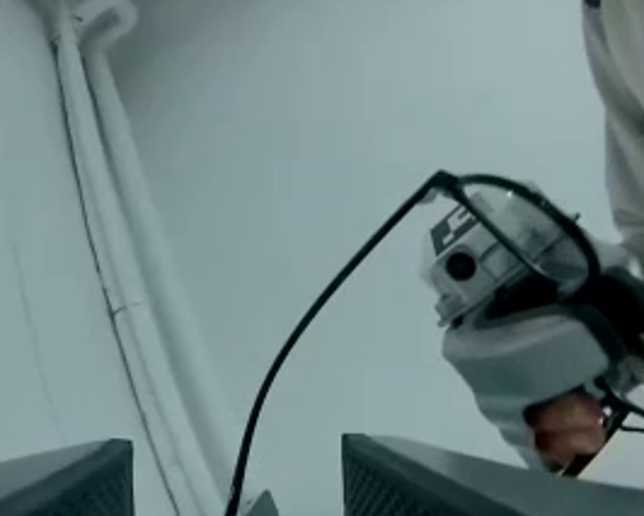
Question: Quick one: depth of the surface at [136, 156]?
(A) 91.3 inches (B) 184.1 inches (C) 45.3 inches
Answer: (C)

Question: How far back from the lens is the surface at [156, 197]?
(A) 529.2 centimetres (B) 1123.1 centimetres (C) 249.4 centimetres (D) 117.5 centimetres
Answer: (D)

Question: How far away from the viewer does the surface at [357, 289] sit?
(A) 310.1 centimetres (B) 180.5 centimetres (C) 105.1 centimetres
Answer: (C)

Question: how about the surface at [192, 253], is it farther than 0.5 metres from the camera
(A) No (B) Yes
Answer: (B)

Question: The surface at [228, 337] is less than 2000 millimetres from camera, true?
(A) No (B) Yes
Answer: (B)

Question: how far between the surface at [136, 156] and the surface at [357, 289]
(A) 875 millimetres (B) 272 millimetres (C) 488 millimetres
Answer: (A)

